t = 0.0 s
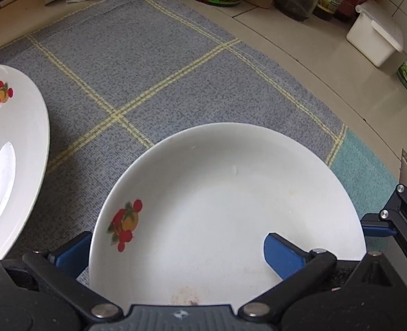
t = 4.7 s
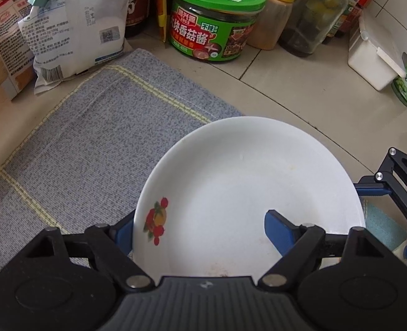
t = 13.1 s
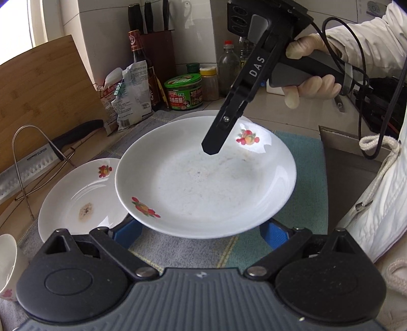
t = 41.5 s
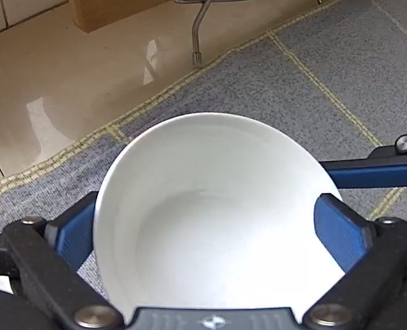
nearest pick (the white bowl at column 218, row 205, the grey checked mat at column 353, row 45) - The white bowl
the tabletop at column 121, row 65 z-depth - 27.6 cm
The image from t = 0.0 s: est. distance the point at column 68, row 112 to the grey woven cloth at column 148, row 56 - 9.5 cm
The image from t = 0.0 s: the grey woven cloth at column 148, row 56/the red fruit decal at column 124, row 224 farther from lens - The grey woven cloth
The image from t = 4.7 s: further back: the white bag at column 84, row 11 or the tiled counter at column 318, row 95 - The tiled counter
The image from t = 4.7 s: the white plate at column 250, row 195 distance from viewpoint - 16.8 cm
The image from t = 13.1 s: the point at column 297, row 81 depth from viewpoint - 17.8 cm
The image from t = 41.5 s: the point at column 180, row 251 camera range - 16.8 cm
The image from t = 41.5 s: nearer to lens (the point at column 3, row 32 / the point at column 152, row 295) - The point at column 152, row 295
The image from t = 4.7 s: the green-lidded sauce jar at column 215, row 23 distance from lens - 19.3 cm
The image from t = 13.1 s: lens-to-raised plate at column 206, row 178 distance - 19.7 cm
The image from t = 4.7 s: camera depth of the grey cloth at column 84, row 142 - 17.3 cm
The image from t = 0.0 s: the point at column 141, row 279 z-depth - 13.5 cm
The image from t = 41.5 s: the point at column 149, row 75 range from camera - 27.7 cm
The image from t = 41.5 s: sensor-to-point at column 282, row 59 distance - 30.4 cm
